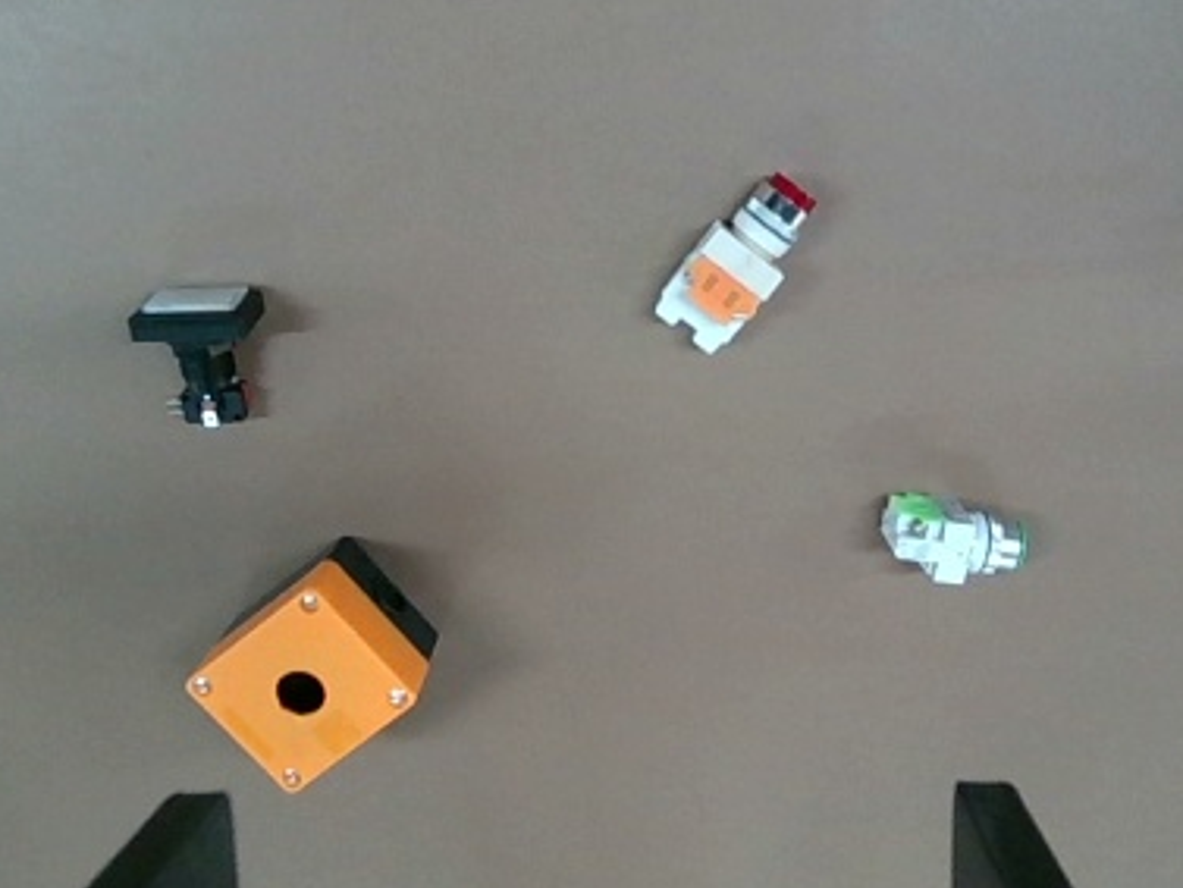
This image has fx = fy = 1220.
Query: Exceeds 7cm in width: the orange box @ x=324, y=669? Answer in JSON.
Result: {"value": true}
